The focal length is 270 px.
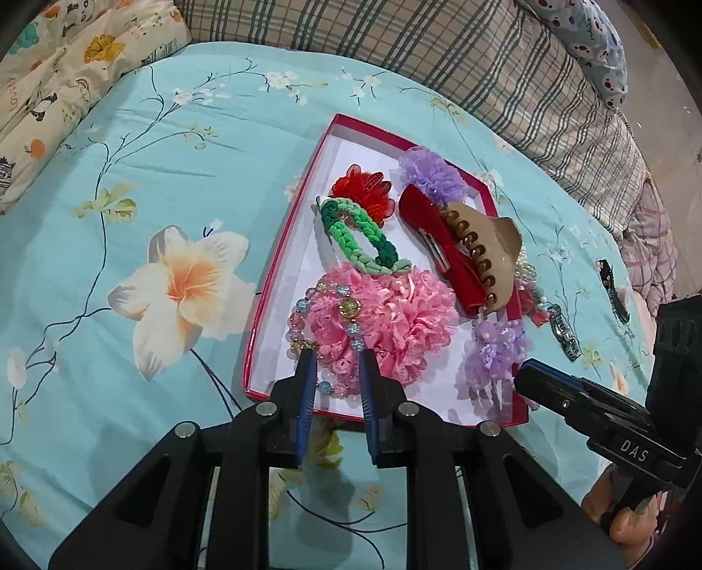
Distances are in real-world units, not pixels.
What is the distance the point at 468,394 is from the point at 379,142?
275 millimetres

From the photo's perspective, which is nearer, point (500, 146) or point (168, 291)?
point (168, 291)

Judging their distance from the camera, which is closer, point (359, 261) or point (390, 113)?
point (359, 261)

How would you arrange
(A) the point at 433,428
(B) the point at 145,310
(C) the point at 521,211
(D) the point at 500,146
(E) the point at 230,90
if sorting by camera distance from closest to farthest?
1. (A) the point at 433,428
2. (B) the point at 145,310
3. (E) the point at 230,90
4. (C) the point at 521,211
5. (D) the point at 500,146

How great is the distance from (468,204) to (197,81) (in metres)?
0.390

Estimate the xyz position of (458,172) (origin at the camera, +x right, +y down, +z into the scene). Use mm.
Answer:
(137, -131, 267)

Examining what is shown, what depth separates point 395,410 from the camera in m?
0.078

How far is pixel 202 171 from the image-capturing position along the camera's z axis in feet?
0.658

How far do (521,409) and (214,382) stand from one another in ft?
0.738

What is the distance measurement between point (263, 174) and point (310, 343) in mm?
156

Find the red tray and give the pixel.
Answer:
(281, 262)

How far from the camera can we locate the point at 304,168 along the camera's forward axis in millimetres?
237

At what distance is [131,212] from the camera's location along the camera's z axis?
6.38 inches

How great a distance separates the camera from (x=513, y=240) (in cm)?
20.6

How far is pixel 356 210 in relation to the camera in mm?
197

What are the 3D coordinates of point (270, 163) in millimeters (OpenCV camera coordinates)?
(-62, -115, 227)

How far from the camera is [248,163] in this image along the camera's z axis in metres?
0.220

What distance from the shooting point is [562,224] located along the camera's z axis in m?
0.362
